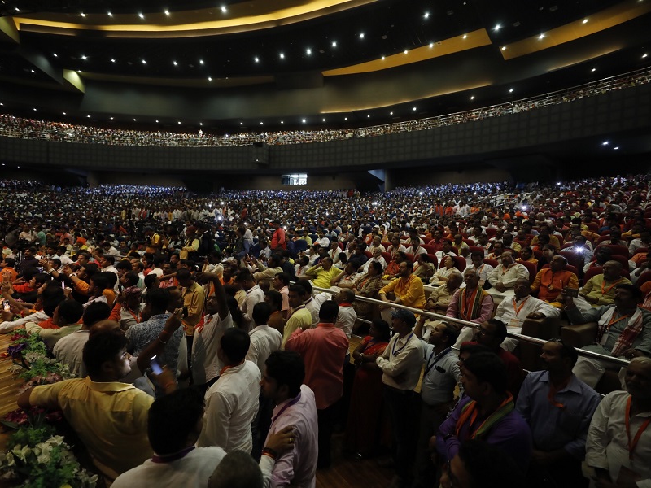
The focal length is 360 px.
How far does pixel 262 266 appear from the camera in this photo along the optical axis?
268 inches

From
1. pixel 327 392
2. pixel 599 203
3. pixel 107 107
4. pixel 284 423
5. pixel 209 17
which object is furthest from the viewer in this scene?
pixel 107 107

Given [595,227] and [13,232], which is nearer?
[595,227]

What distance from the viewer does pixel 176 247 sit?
368 inches

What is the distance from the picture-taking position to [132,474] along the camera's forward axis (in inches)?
49.5

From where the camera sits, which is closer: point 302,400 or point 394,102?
point 302,400

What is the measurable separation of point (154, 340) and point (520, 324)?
140 inches

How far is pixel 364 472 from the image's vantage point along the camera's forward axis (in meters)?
3.01

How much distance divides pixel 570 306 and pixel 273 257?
4.30m

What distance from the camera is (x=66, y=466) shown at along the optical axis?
162 centimetres

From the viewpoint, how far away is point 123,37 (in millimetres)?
21103

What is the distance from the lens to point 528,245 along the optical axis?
6756 millimetres

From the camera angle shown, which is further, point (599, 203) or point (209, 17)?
point (209, 17)

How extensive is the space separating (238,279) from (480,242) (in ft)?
17.5

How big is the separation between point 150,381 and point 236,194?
23.3 meters

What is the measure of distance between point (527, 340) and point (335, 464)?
1931 millimetres

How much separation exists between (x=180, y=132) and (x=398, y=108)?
18293 millimetres

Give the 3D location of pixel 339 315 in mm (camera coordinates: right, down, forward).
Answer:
(154, 768, 3856)

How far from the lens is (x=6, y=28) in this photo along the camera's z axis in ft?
64.7

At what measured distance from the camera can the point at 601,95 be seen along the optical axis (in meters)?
13.1

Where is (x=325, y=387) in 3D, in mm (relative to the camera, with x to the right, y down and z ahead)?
(4, 1139, 2838)

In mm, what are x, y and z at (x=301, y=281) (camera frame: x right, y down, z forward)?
(-253, 392, 3795)

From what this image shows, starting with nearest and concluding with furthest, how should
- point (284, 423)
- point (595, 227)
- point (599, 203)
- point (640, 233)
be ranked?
point (284, 423)
point (640, 233)
point (595, 227)
point (599, 203)
